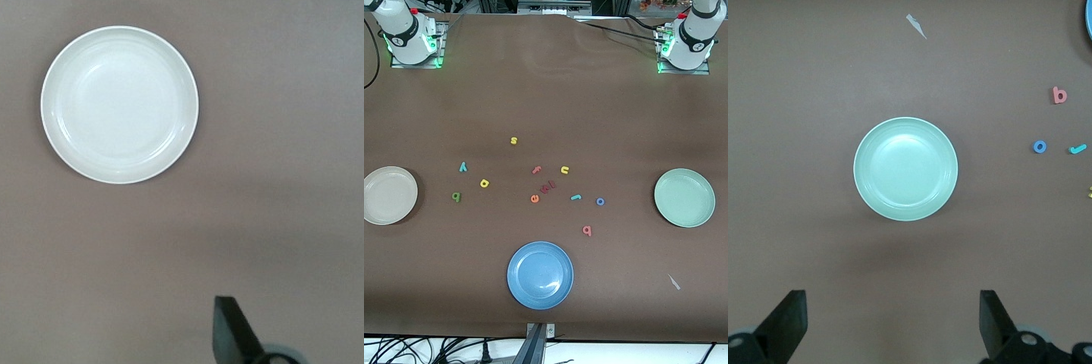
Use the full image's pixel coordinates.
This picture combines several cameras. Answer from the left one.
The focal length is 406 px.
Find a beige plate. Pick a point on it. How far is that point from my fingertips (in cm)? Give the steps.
Where the fingertips would meet: pixel (98, 304), depth ≈ 16.4 cm
Beige plate: pixel (119, 105), depth ≈ 52.9 cm
Ahead = object depth − fingertip depth = 52.9 − 16.4 = 36.5 cm
Right of the fingertips ≈ 0.4 cm
Down from the fingertips ≈ -12.8 cm
Straight-line distance = √(ahead² + right² + down²) = √(36.5² + 0.4² + (-12.8)²) = 38.7 cm
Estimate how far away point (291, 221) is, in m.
0.57
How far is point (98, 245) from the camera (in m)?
0.57
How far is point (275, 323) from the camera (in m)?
0.60
